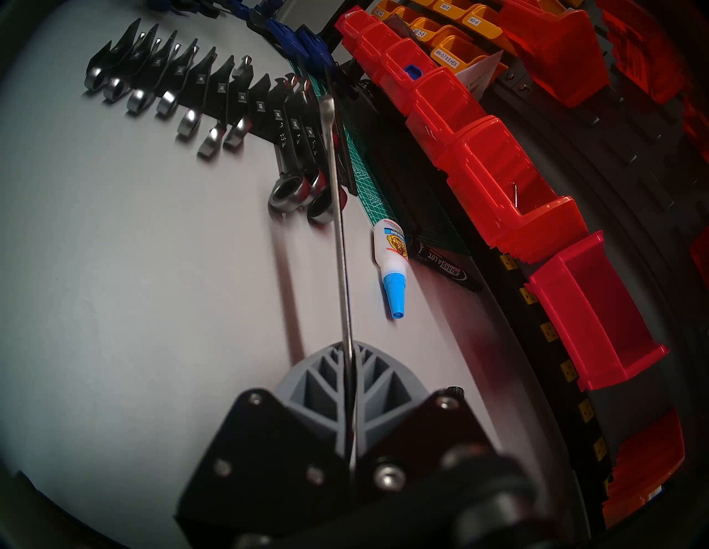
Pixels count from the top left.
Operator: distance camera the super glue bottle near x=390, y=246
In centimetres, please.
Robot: roughly 24.2 cm
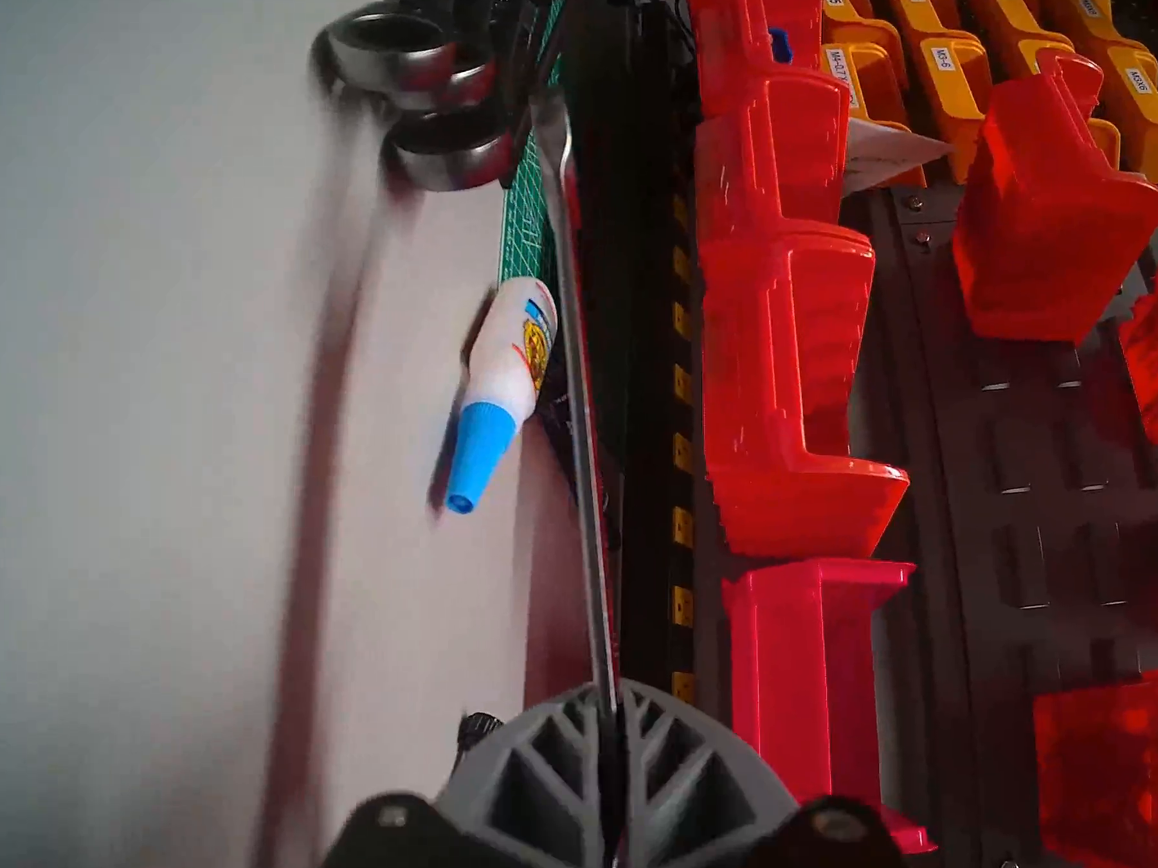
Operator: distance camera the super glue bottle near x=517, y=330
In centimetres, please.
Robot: roughly 22.1 cm
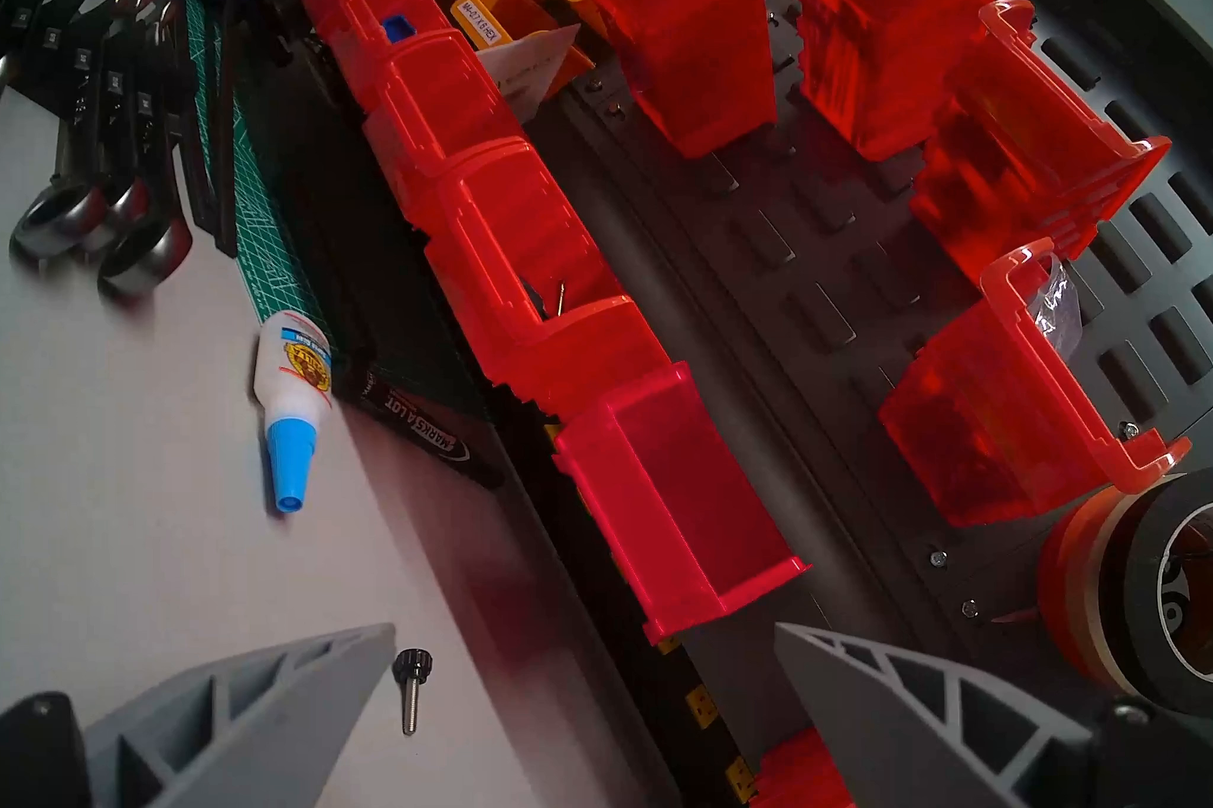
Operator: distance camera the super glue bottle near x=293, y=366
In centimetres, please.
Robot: roughly 23.4 cm
